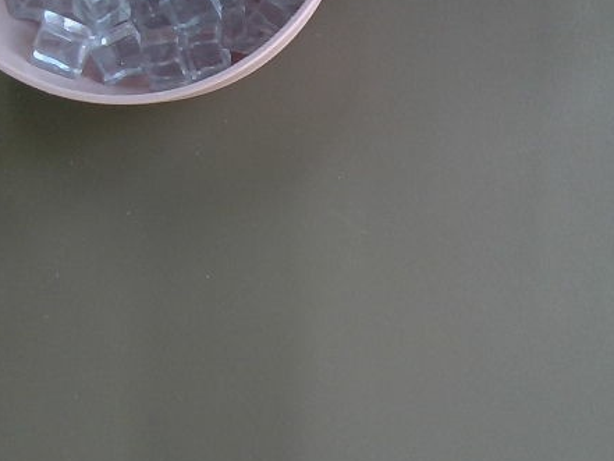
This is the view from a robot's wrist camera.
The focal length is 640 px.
Looking at the spot at (242, 28) and the spot at (107, 405), the camera sits closer to the spot at (242, 28).
The spot at (217, 82) sits 27 centimetres from the camera.
The estimated distance from the spot at (242, 28) to the spot at (329, 80) is 7 centimetres.
The picture puts the spot at (398, 458) at a depth of 36 centimetres.
The spot at (515, 219) lies at a distance from the spot at (217, 82) of about 18 centimetres.
